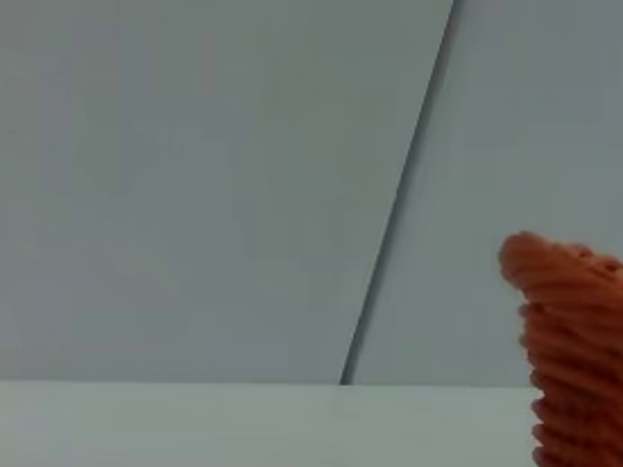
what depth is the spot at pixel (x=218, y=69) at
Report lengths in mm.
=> 424 mm
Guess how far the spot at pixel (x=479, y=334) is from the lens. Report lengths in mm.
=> 527 mm
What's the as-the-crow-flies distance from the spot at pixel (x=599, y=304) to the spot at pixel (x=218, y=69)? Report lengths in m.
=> 0.195 m
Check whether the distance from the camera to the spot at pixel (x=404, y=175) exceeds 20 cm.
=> yes
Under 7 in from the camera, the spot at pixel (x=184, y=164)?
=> no
